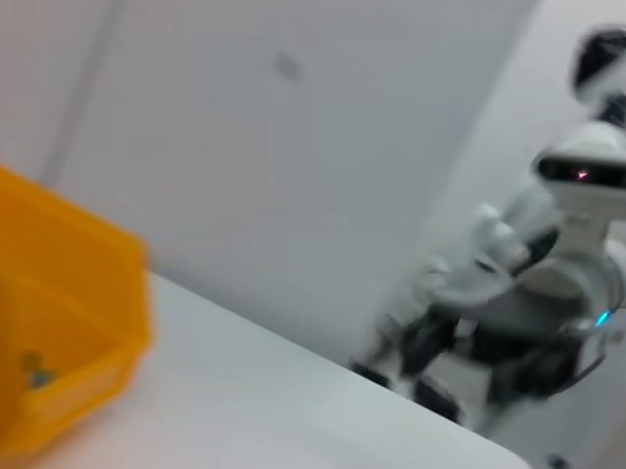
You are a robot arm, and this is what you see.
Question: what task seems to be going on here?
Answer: unclear, maybe handling items in a bin

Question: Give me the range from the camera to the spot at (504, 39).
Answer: 0.778 metres

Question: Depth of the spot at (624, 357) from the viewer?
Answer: 1.938 metres

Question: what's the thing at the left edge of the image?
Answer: orange open bin

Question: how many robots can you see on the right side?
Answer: There is one robot visible on the right.

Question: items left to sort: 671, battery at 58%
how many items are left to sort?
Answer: There are 671 items left to sort.

